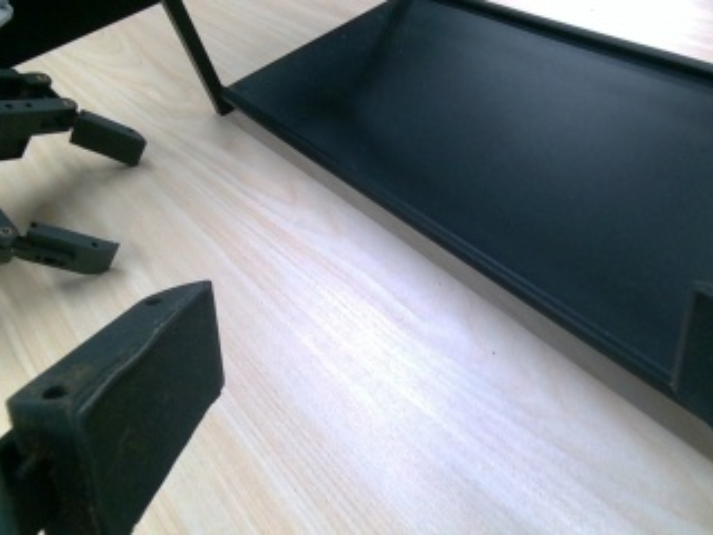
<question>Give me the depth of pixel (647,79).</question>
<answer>About 26.7 centimeters.</answer>
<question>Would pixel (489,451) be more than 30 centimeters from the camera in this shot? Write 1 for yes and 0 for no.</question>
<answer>0</answer>
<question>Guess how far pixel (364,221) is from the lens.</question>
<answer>About 25.6 centimeters.</answer>
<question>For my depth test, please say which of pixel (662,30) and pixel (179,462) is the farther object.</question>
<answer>Pixel (662,30).</answer>
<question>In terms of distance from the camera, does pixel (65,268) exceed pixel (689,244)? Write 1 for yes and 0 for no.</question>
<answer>1</answer>
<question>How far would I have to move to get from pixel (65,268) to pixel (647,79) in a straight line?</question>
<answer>About 33.3 centimeters.</answer>
